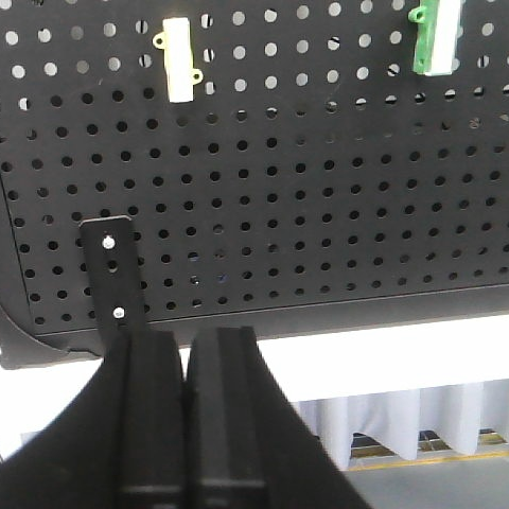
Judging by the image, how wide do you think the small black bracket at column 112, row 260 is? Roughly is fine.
1 in
